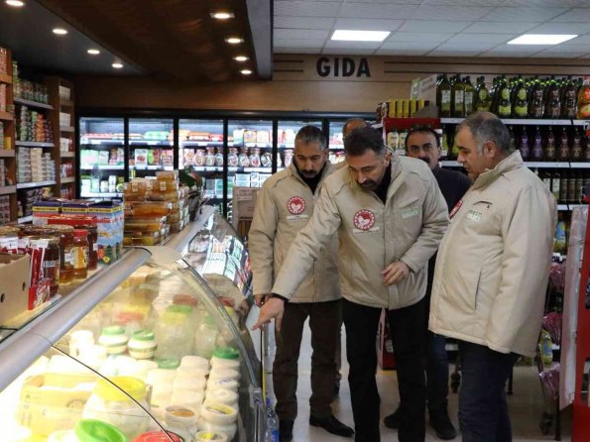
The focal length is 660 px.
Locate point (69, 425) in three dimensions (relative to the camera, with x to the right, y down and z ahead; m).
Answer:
(-0.61, 0.55, 1.79)

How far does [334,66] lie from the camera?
9755 millimetres

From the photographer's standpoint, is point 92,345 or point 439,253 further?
point 439,253

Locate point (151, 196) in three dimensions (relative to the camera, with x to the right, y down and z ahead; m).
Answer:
(-0.70, -0.12, 3.22)

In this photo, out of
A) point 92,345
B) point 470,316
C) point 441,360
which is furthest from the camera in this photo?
point 441,360

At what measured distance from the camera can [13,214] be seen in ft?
24.1

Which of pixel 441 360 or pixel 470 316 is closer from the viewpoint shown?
pixel 470 316

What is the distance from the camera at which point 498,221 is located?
272cm

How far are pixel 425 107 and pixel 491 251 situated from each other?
9.27 feet

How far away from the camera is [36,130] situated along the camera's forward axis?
327 inches

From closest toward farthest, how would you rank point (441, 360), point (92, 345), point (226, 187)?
point (92, 345)
point (441, 360)
point (226, 187)

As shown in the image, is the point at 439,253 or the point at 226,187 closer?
the point at 439,253

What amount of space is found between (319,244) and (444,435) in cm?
154

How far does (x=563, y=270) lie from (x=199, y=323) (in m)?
2.69

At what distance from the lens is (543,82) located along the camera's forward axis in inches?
223

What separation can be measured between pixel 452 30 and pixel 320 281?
5.31 m

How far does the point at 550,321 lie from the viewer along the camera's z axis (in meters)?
4.16

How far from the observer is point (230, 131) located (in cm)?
980

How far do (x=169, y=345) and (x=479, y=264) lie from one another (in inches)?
51.3

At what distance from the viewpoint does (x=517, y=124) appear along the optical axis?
5502mm

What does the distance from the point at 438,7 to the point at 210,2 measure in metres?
2.82

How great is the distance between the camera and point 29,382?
5.88 ft

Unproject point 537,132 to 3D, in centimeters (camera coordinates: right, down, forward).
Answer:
(201, -73, 549)
